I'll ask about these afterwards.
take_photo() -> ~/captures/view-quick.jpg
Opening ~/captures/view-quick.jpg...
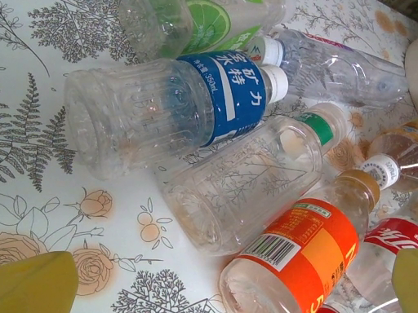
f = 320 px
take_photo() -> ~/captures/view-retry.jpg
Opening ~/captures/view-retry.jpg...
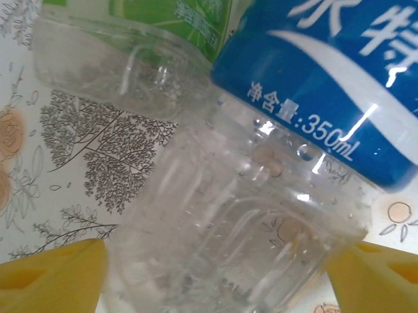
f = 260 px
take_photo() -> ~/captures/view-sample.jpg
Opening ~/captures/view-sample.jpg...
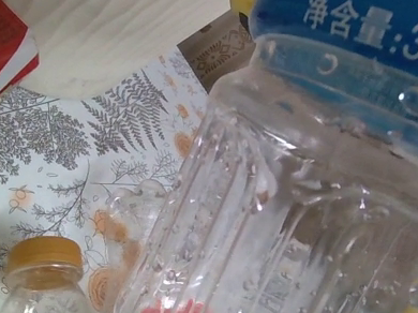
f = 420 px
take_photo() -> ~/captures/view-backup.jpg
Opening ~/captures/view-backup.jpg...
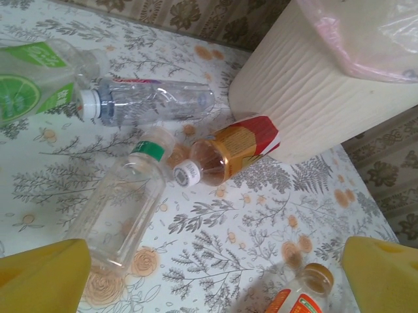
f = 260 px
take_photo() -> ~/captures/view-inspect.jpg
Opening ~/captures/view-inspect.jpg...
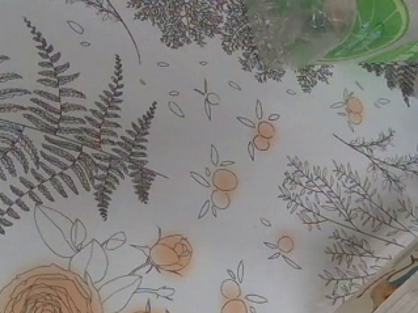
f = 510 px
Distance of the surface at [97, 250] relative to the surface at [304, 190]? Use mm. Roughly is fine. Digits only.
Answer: 109
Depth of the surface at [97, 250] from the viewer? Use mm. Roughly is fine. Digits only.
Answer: 213
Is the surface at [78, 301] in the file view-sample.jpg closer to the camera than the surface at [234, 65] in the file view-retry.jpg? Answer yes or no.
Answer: No.
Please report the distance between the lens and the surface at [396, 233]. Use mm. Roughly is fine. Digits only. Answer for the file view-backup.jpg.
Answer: 623
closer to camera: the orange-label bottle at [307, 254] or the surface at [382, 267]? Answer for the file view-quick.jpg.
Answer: orange-label bottle at [307, 254]
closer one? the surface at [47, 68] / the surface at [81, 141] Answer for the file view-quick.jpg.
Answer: surface at [81, 141]
